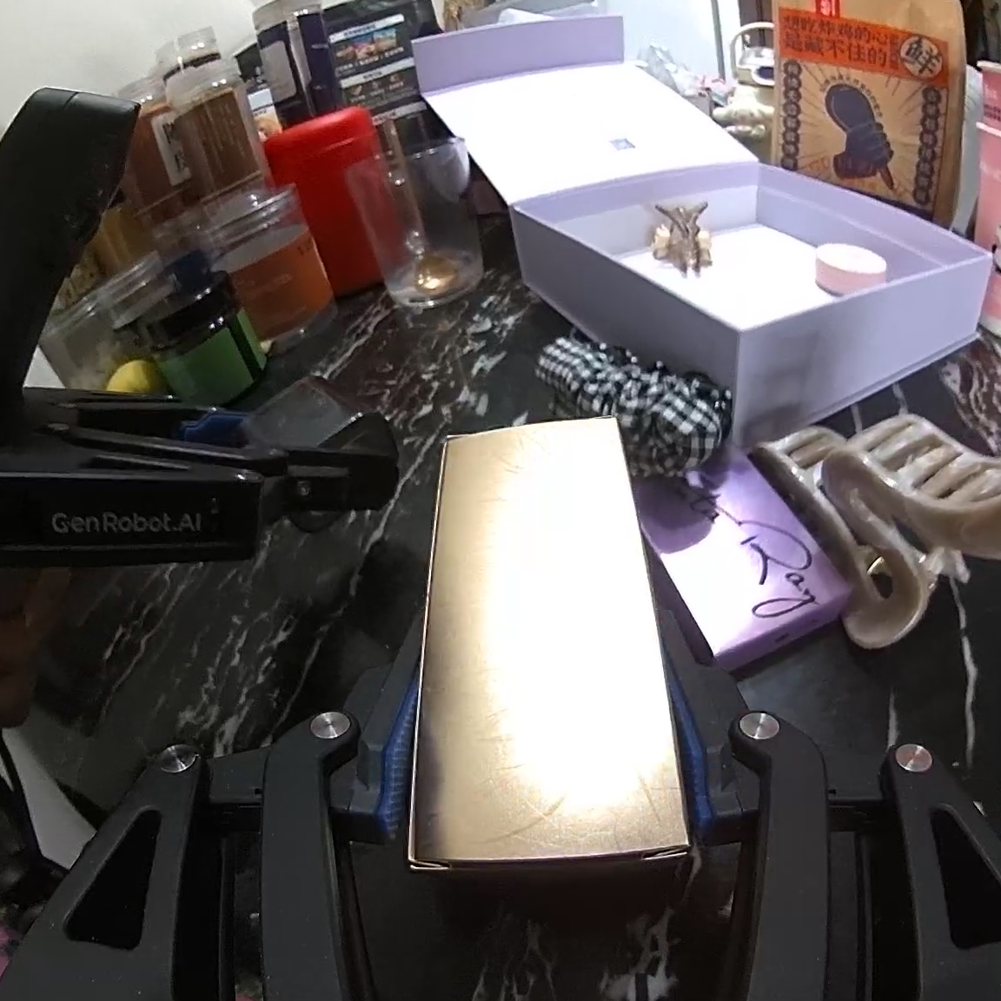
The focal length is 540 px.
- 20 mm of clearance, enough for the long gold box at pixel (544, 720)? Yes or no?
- No
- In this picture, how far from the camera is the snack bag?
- 278 mm
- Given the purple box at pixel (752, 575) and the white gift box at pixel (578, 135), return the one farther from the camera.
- The white gift box
